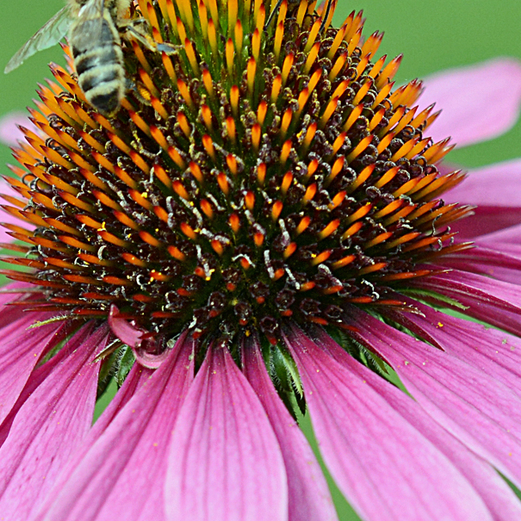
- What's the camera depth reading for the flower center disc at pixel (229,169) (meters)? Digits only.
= 0.124
